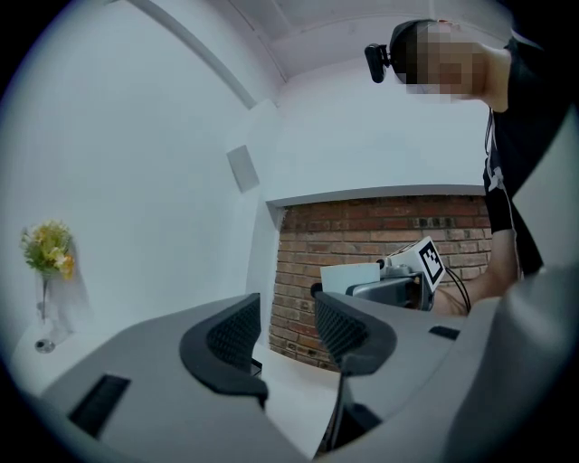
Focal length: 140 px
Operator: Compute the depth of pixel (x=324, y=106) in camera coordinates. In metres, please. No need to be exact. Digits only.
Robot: 0.70
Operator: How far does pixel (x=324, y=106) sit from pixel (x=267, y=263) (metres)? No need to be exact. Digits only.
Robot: 1.05
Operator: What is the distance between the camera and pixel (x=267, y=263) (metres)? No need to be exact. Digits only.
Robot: 0.69
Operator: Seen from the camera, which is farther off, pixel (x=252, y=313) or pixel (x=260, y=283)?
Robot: pixel (x=260, y=283)
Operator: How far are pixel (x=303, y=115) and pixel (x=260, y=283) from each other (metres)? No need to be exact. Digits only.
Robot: 1.07
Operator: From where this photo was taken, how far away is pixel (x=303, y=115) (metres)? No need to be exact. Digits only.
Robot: 0.76
